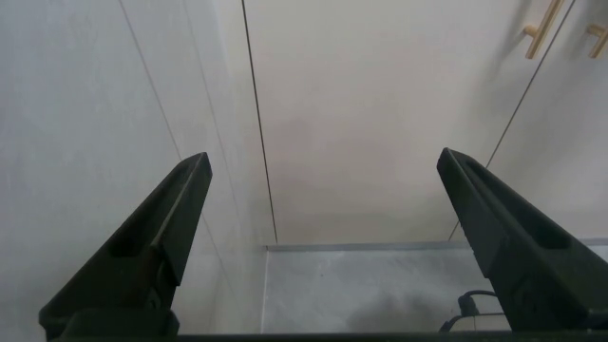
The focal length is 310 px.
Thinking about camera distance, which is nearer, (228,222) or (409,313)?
(228,222)

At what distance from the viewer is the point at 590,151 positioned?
26.84 inches

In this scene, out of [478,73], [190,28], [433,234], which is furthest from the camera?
[433,234]

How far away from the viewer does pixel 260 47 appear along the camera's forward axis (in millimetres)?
505

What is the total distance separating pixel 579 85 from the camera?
1.893ft

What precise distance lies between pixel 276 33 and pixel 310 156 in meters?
0.254

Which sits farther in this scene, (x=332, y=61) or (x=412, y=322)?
(x=412, y=322)

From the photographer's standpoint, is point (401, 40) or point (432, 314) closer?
point (401, 40)

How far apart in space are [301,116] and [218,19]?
0.215 metres

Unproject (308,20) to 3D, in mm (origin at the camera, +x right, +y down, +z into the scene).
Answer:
(5, -239, 475)

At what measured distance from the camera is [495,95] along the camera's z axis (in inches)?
22.63

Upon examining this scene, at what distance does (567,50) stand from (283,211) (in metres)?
0.632

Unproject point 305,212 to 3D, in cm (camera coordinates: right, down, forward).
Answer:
(0.2, 9.2, 77.7)

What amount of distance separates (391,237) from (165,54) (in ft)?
2.427

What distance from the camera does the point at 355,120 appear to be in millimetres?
597

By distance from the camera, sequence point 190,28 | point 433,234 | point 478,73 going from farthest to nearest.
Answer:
point 433,234 > point 478,73 > point 190,28

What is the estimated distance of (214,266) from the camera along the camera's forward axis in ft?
1.541

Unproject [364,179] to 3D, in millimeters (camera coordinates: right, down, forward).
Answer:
(135, 8, 705)

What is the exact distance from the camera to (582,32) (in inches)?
19.75

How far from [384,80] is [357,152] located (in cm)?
16.2

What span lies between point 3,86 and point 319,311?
2.388 feet

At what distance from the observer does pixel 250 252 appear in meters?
0.671

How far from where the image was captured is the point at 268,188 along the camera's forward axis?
714 millimetres
